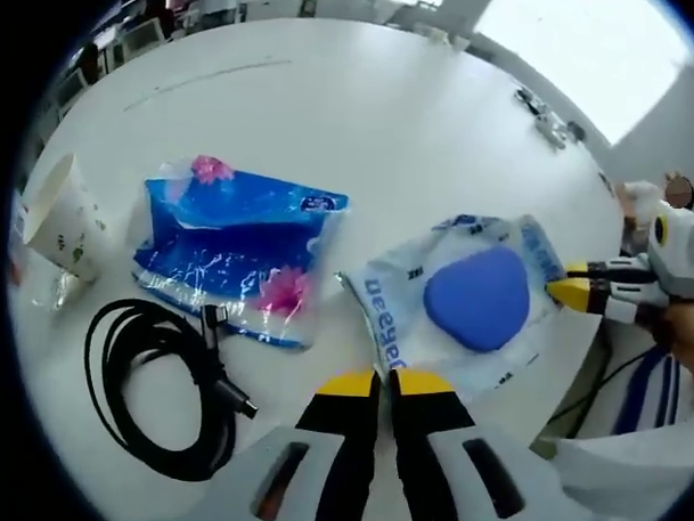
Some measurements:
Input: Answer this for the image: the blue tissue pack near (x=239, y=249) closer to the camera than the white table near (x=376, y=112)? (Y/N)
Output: Y
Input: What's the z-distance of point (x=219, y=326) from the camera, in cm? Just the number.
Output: 12.3
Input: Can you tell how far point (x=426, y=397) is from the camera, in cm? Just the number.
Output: 7.9
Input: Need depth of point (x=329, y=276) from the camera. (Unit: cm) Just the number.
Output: 15.0
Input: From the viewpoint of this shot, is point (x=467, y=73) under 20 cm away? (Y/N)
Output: N
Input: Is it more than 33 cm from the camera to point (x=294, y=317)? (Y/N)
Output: N
